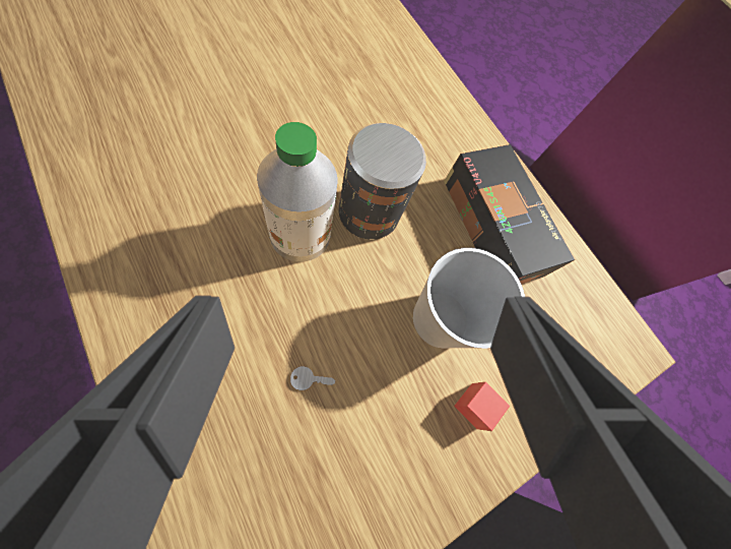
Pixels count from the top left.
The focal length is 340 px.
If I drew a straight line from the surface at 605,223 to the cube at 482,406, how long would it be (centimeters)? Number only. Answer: 158.2
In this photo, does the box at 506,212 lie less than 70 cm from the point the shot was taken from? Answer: yes
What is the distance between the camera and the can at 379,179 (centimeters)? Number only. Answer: 29.9
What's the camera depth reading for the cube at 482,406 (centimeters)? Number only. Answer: 32.2
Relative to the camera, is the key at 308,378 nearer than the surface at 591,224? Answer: yes
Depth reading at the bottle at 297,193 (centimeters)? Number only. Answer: 27.1
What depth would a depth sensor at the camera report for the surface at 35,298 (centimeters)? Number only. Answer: 118.1
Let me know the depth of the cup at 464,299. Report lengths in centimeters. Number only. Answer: 37.6
